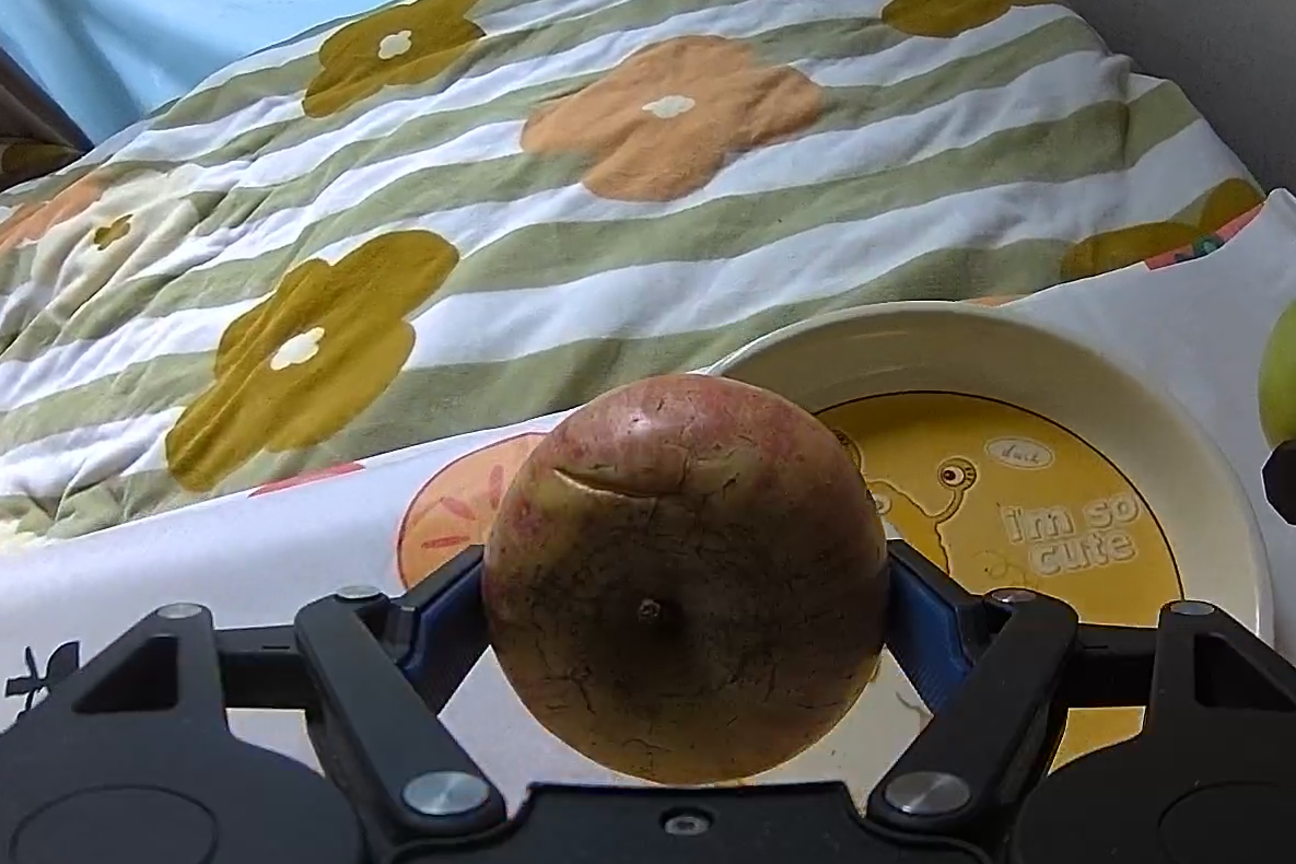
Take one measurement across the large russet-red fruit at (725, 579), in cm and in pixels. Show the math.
Physical size ≈ 6.2 cm
Edges: (481, 579), (887, 579)
Size in the image = 887 - 481 = 406 px
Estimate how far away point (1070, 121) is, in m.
0.635
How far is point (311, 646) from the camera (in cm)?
8.6
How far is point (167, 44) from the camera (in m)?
1.219
